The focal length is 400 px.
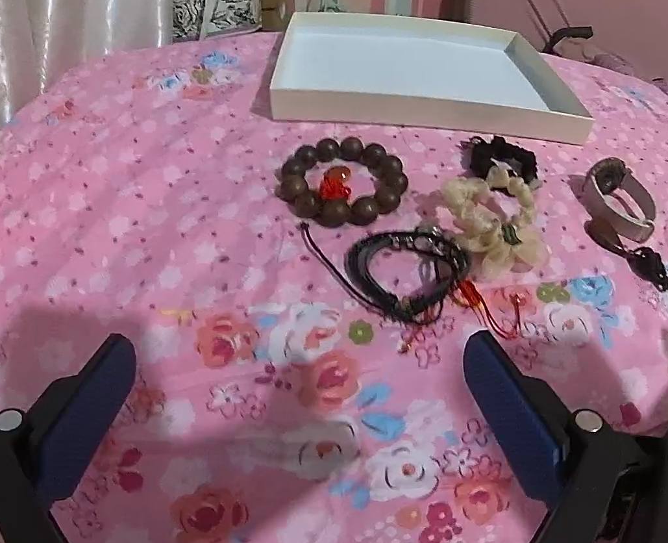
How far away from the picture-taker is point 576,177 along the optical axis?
318 mm

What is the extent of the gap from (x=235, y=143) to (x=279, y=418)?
23.6 centimetres

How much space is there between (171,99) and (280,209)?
0.650ft

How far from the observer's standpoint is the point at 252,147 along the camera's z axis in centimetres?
32.3

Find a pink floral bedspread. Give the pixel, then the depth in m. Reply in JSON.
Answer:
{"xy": [141, 214], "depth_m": 0.266}

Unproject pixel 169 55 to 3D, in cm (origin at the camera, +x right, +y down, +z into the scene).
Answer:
(-21.8, -28.6, 44.7)

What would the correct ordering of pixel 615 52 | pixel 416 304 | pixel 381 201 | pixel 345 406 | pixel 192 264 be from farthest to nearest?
pixel 615 52 > pixel 381 201 > pixel 192 264 > pixel 416 304 > pixel 345 406

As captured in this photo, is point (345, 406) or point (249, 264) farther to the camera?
point (249, 264)

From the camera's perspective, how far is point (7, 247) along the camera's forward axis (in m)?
0.23

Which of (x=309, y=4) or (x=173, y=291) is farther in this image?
(x=309, y=4)

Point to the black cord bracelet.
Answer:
[405,275]

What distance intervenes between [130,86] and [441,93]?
0.35 metres

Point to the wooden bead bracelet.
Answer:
(341, 180)

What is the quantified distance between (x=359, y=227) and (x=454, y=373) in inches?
4.64

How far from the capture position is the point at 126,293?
22.7 cm

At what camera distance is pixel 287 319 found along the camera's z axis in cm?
22.4

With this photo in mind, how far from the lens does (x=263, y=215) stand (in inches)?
10.77

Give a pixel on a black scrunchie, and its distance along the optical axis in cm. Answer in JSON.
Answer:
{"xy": [500, 154], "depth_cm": 31.6}

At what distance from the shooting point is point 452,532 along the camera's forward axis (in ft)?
0.50

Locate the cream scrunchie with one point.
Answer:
(492,219)

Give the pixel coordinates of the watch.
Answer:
[615, 199]

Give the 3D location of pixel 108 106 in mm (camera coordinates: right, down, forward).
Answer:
(-238, -171, 350)

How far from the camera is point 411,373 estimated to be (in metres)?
0.21
